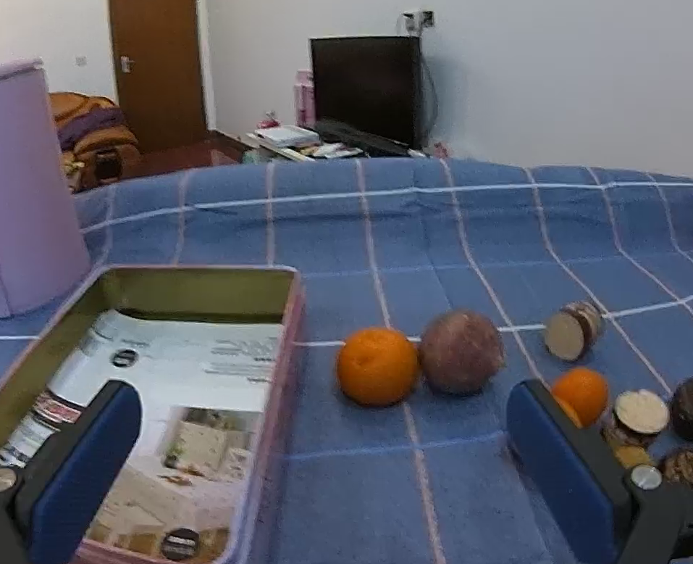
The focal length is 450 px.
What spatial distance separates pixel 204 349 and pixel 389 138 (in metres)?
1.597

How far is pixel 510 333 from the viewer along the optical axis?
11.57 inches

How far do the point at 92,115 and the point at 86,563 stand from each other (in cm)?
355.9

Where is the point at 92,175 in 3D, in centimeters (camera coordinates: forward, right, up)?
(264.6, -176.0, 72.6)

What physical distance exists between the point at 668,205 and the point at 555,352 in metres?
0.300

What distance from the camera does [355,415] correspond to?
23.5 centimetres

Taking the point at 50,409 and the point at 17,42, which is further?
the point at 17,42

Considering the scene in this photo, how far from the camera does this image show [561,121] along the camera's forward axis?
3.894ft

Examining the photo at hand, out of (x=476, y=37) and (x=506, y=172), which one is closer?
(x=506, y=172)

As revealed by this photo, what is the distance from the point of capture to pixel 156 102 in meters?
3.678

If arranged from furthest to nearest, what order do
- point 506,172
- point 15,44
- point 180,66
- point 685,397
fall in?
point 180,66 > point 15,44 > point 506,172 > point 685,397

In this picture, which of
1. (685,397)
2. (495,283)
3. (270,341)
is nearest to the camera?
(685,397)

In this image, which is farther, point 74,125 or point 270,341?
point 74,125

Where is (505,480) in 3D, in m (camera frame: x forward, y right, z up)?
(0.191, 0.078, -0.097)

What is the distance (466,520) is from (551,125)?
134.4 cm

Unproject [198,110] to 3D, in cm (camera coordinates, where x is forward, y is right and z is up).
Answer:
(395.3, -145.3, 167.9)

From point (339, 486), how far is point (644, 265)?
0.362 m

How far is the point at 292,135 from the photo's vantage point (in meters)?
2.116

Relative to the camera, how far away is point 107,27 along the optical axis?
3088mm

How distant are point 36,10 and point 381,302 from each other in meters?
4.268

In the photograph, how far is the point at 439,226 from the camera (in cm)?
40.4

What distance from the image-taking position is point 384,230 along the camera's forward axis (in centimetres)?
40.0

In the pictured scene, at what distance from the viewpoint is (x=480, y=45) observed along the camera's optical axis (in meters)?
1.340
